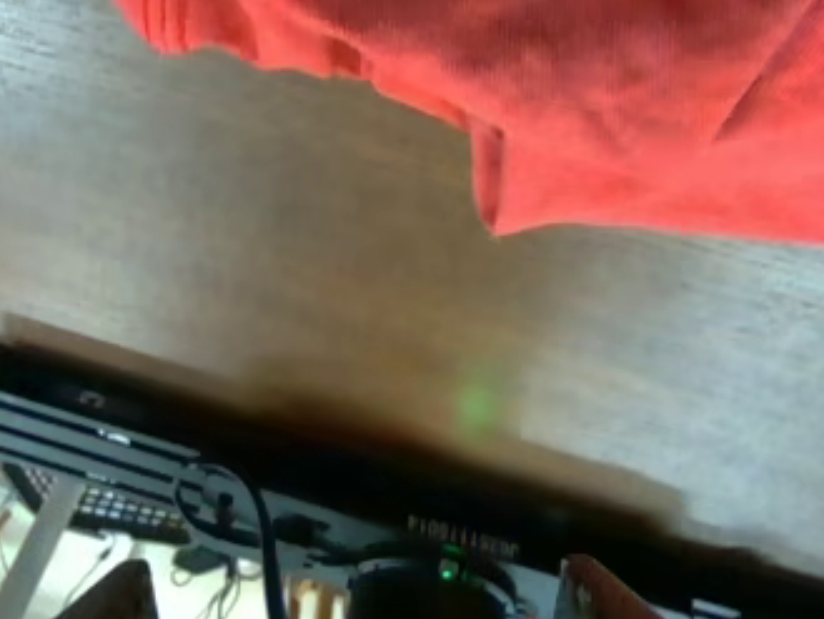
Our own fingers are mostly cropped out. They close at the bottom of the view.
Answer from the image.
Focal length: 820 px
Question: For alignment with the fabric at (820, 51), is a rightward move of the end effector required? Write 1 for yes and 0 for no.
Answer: 1

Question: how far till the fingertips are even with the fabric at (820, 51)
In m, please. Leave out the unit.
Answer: 0.062

